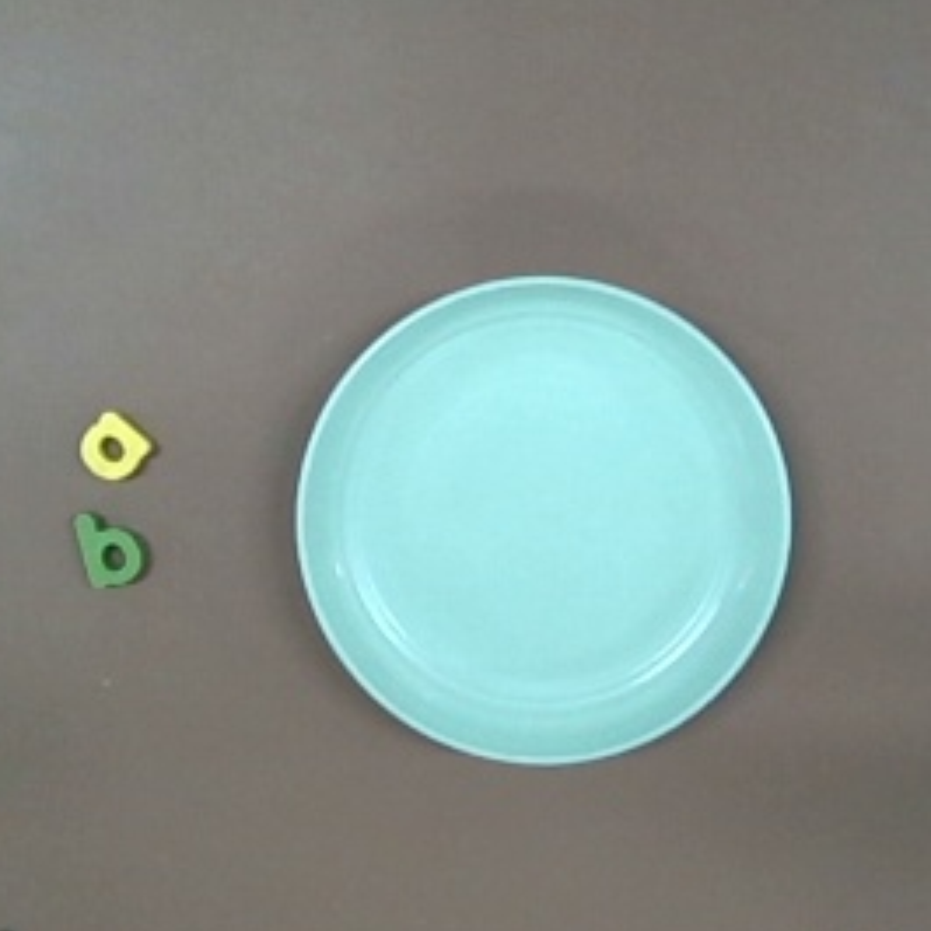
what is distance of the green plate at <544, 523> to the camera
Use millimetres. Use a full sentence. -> From where the picture was taken, the green plate at <544, 523> is about 566 mm away.
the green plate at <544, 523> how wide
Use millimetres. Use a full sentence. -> In reality, the green plate at <544, 523> is 201 mm wide.
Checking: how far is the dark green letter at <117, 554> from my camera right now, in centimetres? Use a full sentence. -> The z-distance from the camera to the dark green letter at <117, 554> is 57.9 cm.
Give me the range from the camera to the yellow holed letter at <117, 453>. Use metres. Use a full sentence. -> The yellow holed letter at <117, 453> sits 0.574 m from the camera.
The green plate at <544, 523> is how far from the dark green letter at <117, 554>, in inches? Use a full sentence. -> The real-world distance between the dark green letter at <117, 554> and the green plate at <544, 523> is approximately 7.2 in.
